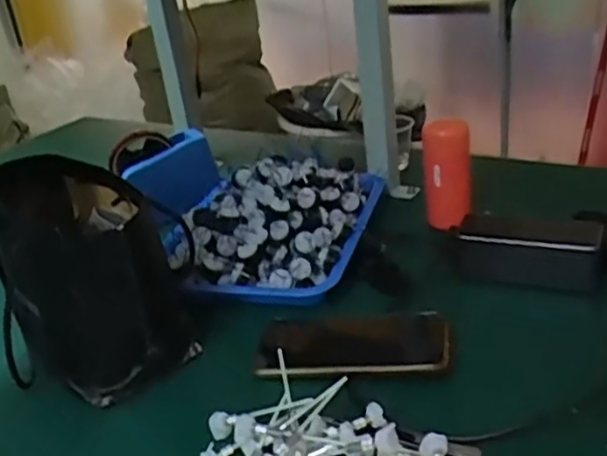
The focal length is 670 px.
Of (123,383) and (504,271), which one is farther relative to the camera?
(504,271)

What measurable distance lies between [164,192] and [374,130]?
0.866 ft

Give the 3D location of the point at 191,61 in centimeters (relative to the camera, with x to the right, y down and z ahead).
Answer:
(-16.5, -24.4, 98.9)

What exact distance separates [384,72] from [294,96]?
4.835ft

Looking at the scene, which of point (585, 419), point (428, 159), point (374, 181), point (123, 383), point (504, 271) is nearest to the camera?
point (585, 419)

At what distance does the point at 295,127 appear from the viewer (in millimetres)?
2138

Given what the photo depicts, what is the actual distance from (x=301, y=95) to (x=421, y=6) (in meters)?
0.470

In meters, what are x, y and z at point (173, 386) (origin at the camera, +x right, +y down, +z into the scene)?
(-0.113, 0.138, 0.589)

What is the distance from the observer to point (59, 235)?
49.5 cm

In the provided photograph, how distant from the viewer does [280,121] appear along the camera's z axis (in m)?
2.185

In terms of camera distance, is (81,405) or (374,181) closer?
(81,405)

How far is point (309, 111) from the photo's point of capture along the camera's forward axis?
2074 millimetres

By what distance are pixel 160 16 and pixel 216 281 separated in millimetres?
463

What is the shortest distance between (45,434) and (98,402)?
0.048 m

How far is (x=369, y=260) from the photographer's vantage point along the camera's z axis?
2.295 feet

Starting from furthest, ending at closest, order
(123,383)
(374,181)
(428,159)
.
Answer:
(374,181) > (428,159) > (123,383)

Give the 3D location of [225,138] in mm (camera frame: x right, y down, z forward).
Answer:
(-131, -150, 1134)

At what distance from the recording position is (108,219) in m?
0.614

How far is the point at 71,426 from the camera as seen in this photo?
552 mm

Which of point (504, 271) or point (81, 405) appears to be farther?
point (504, 271)

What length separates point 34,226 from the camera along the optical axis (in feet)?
1.631

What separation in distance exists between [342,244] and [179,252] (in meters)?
0.172

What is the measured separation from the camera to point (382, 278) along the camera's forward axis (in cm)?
68.0
